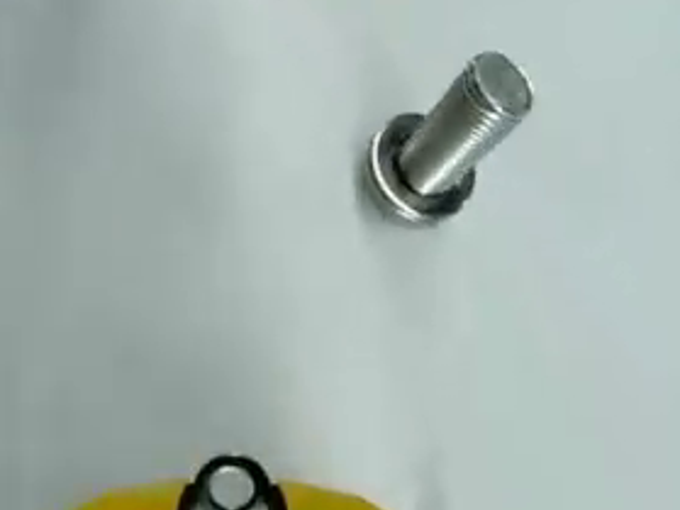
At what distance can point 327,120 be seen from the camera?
0.175 meters

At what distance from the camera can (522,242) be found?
0.183 metres

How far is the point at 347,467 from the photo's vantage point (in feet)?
0.488

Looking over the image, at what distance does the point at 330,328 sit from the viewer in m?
0.158

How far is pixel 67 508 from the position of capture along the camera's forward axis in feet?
0.408

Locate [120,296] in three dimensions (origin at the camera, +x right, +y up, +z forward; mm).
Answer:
(-65, -13, 144)

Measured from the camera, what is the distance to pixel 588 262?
19.0 cm

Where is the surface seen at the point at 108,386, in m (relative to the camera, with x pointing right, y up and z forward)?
(-0.066, -0.039, 0.137)

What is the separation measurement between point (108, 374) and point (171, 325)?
0.024 metres

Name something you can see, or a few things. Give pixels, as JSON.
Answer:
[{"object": "small silver ring washer", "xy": [237, 491]}]

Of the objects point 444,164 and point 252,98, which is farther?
point 252,98

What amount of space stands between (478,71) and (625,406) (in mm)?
146

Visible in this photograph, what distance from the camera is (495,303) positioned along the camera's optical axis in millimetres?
174

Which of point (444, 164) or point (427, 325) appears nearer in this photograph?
point (444, 164)

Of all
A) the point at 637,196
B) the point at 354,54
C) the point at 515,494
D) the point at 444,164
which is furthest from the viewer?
the point at 637,196

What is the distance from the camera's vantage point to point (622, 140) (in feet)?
0.698

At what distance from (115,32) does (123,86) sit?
0.084 feet
